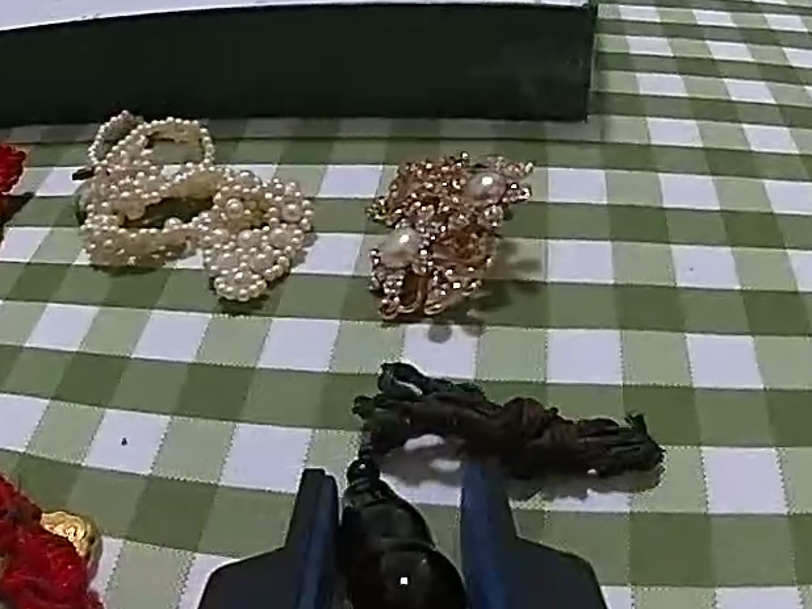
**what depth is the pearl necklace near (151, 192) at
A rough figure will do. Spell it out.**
One hundred ninety-one millimetres.

